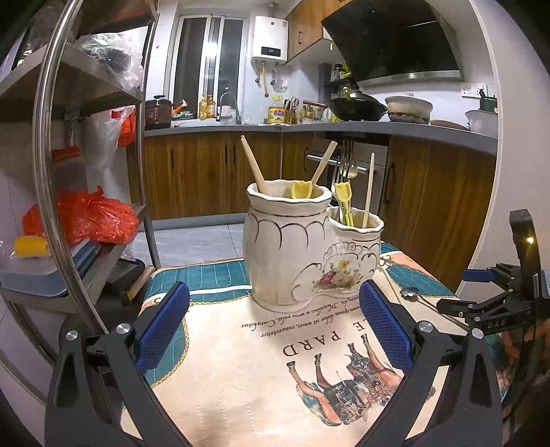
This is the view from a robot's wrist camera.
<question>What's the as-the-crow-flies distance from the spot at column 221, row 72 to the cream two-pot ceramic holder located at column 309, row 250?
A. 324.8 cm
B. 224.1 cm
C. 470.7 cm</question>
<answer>B.</answer>
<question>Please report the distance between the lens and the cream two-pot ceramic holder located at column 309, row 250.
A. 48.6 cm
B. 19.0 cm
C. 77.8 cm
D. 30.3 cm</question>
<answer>B.</answer>
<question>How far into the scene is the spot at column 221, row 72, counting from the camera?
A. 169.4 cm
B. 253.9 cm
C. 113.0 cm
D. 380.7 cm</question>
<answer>A.</answer>
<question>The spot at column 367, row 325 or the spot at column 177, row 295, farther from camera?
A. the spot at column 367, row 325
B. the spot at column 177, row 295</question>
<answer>A.</answer>
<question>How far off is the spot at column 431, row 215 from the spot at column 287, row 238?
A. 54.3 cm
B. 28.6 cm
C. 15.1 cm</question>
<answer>A.</answer>
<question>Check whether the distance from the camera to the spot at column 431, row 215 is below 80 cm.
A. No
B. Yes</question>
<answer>B.</answer>
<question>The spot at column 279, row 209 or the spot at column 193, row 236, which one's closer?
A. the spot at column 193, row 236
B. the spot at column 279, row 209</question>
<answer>B.</answer>
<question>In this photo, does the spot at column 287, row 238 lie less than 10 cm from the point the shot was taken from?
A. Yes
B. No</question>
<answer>B.</answer>
